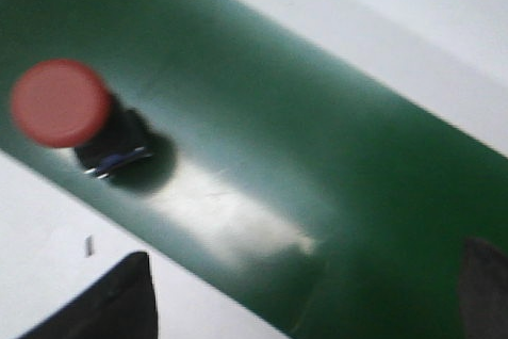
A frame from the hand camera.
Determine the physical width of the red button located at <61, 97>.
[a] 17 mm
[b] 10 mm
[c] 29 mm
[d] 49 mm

[c] 29 mm

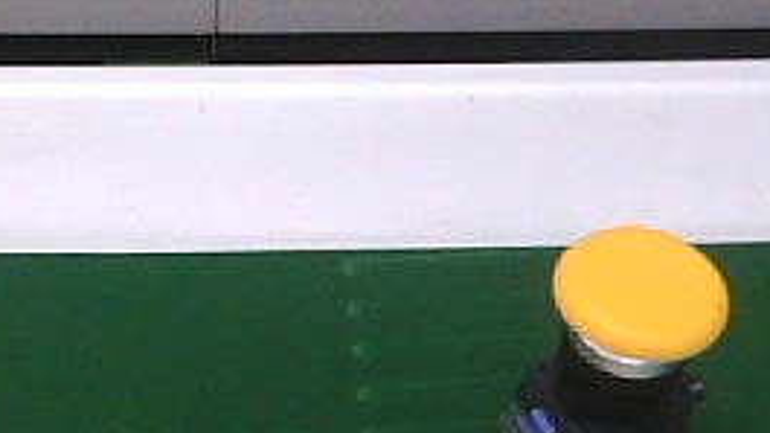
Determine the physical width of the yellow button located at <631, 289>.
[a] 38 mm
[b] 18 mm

[a] 38 mm

